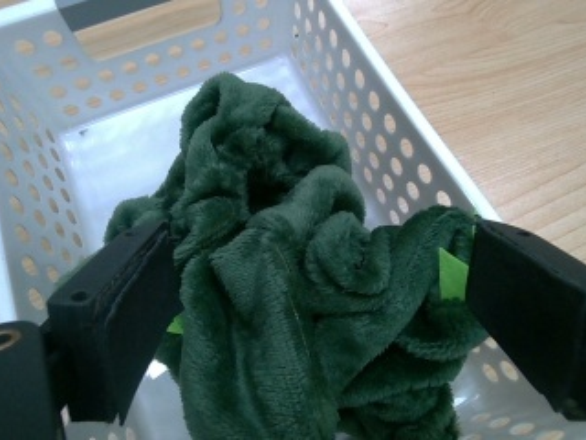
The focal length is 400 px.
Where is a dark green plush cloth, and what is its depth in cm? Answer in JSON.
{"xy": [303, 272], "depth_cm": 12.8}
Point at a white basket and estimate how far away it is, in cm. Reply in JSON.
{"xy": [63, 109], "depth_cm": 23.0}
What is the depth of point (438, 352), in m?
0.13
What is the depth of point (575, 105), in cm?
25.5
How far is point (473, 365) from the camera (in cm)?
18.8
